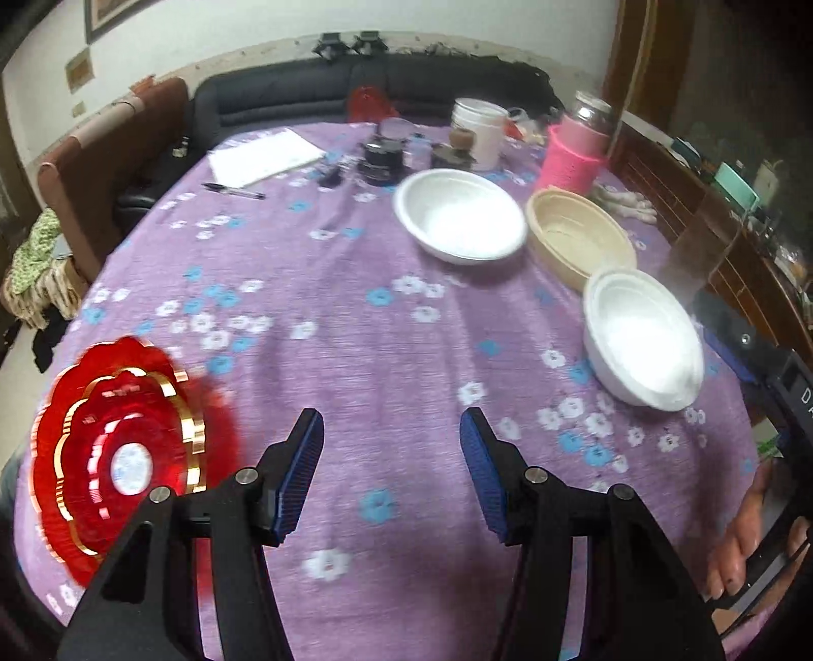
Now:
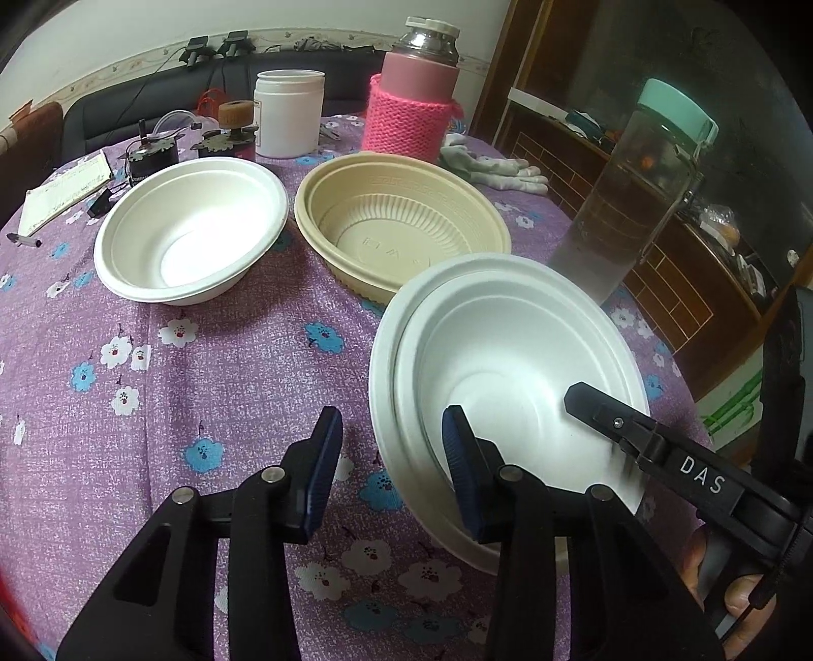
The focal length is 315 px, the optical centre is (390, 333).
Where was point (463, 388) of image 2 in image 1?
[612, 333]
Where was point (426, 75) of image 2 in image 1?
[590, 140]
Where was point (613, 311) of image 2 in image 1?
[692, 315]
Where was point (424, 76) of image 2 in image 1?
[589, 140]
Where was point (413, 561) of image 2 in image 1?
[592, 411]
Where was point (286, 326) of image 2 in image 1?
[524, 287]
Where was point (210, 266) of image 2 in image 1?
[467, 243]
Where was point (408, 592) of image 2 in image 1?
[589, 430]
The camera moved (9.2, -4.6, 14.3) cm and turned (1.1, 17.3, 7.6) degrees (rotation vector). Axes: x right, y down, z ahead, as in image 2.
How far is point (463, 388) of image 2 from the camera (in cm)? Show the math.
Same point in image 1: (612, 333)
Lens distortion: too large to triangulate
Depth by eye ~ 16.1 cm
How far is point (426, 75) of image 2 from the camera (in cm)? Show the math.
Same point in image 1: (590, 140)
Lens distortion: too large to triangulate
Depth by eye ~ 19.2 cm
